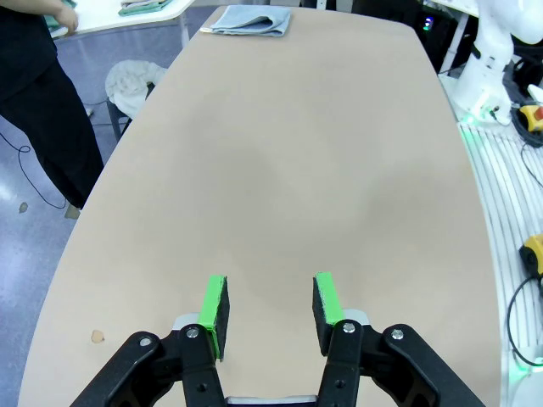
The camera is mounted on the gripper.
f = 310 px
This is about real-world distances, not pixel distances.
Between pixel (265, 225) and pixel (524, 104), the distance is 1.028 m.
Relative to the camera, pixel (265, 225) is deeper than pixel (344, 393) by 0.313 m.
Pixel (313, 26) sits 0.703 m from the camera.
Along the camera's viewing axis, pixel (98, 71) is 2.222 m out.
The distance between the lens and pixel (25, 363) is 0.986 m.
Measured from the camera, pixel (524, 104) is 0.751 m away.
The depth of pixel (163, 36) is 2.510 m.
The vector from pixel (98, 71) to pixel (25, 363) has a length of 2.329 m.
